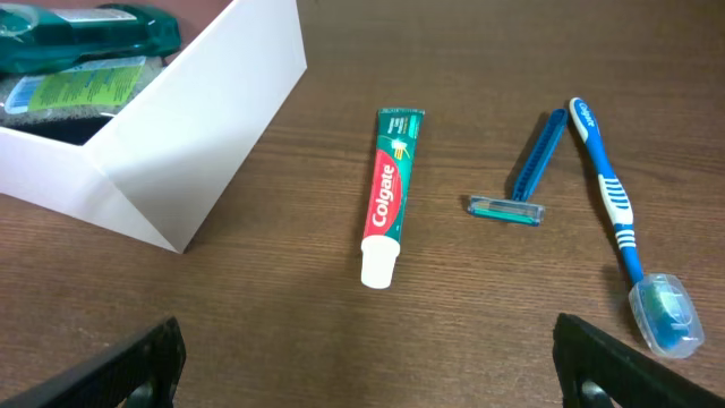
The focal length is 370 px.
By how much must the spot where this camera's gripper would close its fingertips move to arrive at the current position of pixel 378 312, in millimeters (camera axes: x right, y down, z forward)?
(11, 24, 102)

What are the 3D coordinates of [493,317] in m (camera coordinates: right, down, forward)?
(0.071, 0.061, 0.193)

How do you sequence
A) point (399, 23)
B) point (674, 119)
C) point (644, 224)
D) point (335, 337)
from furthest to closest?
point (399, 23), point (674, 119), point (644, 224), point (335, 337)

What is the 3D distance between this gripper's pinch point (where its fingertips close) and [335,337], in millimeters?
102

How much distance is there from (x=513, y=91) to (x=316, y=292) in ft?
0.734

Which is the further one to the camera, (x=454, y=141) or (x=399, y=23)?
(x=399, y=23)

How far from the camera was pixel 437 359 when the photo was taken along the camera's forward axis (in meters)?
0.182

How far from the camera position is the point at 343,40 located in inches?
13.56

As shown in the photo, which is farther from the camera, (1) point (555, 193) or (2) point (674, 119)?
(2) point (674, 119)

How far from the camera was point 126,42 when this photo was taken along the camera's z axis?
0.275 m

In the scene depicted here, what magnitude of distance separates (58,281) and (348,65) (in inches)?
10.23

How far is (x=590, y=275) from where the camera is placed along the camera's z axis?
0.669ft

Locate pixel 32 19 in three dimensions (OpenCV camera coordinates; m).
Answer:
(-0.204, -0.114, 0.228)

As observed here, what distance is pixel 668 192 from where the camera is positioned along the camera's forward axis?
0.234 m

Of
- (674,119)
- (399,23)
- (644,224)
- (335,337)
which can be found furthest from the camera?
(399,23)

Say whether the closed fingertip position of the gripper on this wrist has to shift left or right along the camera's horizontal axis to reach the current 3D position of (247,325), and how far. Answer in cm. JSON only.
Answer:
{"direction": "left", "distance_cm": 5.9}

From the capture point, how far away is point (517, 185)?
0.236 metres

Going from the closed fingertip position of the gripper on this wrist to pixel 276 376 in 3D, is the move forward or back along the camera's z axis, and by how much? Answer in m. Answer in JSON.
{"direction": "forward", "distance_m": 0.085}

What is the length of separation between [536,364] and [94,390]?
7.17 inches

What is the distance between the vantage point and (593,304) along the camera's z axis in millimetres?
195

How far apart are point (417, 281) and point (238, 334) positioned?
0.328 feet

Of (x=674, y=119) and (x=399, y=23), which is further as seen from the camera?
(x=399, y=23)

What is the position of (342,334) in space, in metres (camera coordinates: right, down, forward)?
(-0.009, 0.069, 0.190)

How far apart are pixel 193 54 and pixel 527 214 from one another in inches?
7.89

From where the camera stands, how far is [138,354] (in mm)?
77

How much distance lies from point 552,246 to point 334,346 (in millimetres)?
138

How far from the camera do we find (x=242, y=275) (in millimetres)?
211
